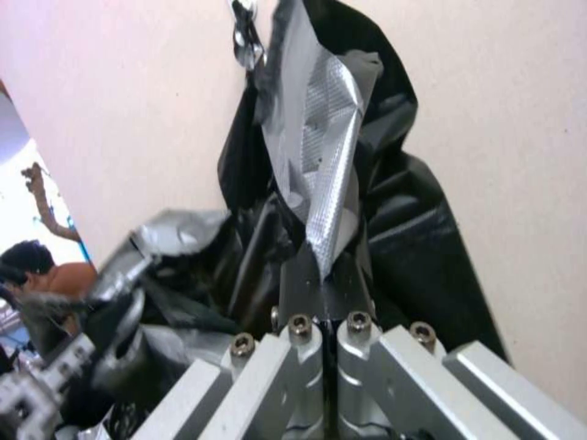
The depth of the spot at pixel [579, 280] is 412 mm.
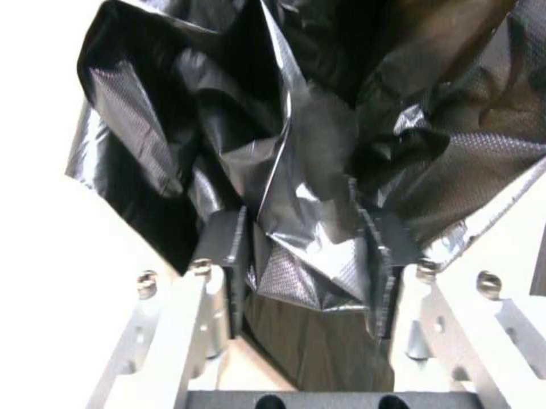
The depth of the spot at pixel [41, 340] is 186 mm.
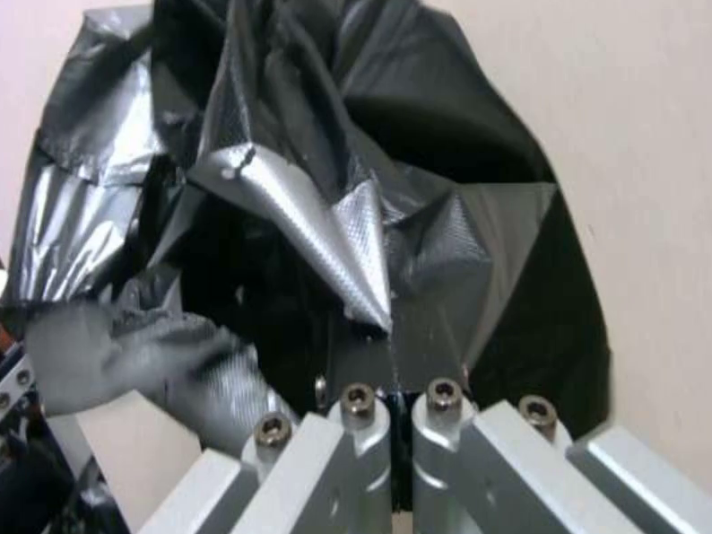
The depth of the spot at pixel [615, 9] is 363 mm.
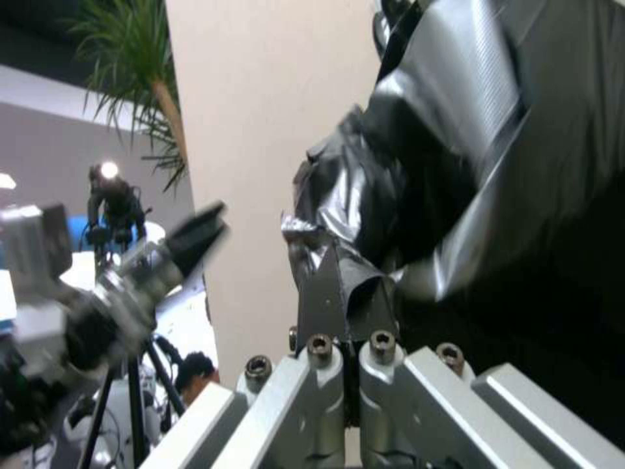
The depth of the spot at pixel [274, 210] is 537 mm.
